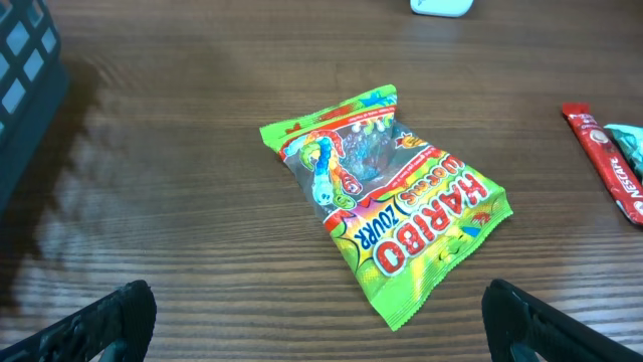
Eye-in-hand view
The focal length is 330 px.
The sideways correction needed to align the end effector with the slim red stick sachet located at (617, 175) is 11.1 in to the right.
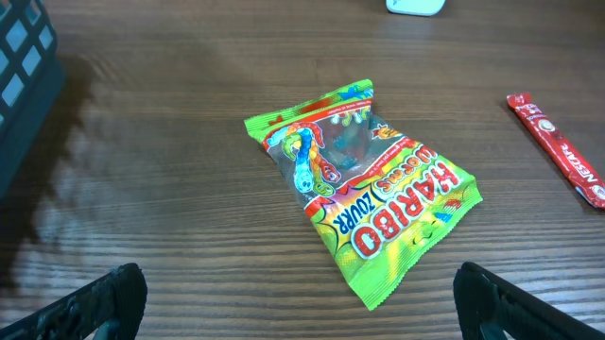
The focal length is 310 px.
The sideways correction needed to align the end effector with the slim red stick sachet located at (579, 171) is 10.9 in to the right.
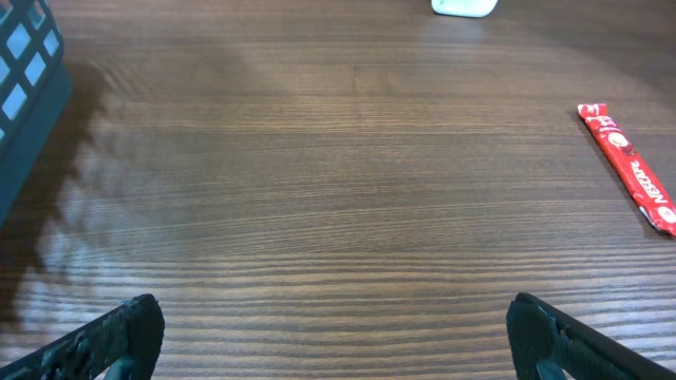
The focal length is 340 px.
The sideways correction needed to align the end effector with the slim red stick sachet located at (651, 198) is 10.8 in to the right.
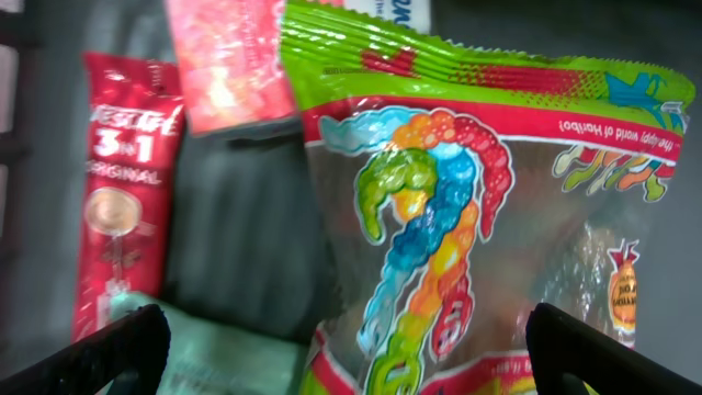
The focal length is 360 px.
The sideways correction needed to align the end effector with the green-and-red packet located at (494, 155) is 1.4 in to the right.
